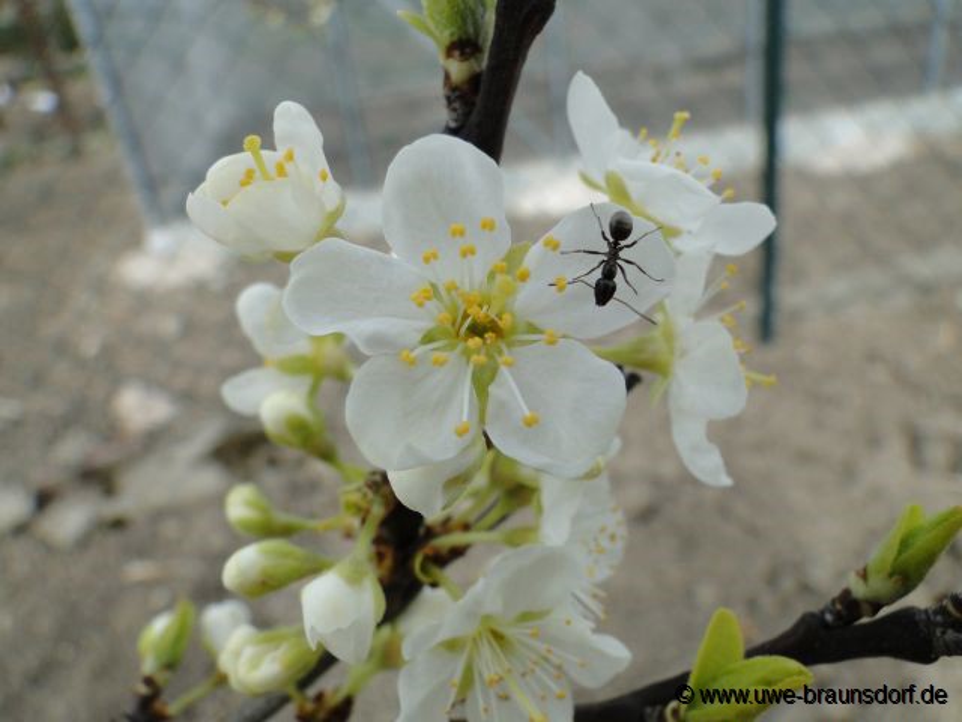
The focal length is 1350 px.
(1) Estimate depth: the black ant. Answer in inches.
Solution: It's about 3.9 inches away.
(2) Estimate the distance from the camera to the flower bud @ (x=269, y=567). Answer in inches.
Solution: The camera is 4.6 inches from the flower bud @ (x=269, y=567).
(3) Give me the depth of the plum blossom @ (x=471, y=325). Answer in inches.
Solution: I'd estimate 4.2 inches.
